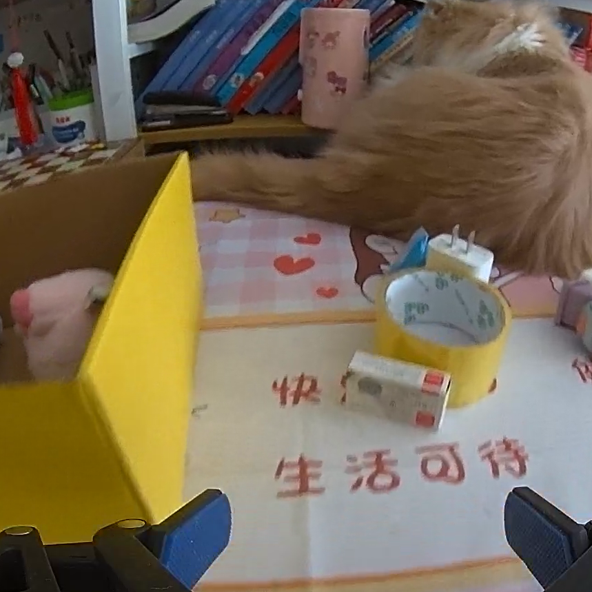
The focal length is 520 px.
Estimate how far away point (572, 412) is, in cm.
29.7
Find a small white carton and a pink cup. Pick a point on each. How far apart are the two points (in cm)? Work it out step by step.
Small white carton: pixel (398, 389), depth ≈ 27.0 cm
Pink cup: pixel (333, 65), depth ≈ 55.0 cm
Difference across the image ≈ 38.7 cm
Depth difference = 55.0 − 27.0 = 28.0 cm
Total distance = √(difference across the image² + depth difference²) = √(38.7² + 28.0²) = 47.8 cm
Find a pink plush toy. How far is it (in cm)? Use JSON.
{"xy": [56, 317], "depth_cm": 22.6}
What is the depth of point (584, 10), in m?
0.67
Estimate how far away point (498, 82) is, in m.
0.38
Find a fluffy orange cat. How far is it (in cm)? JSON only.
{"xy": [477, 158], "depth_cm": 38.1}
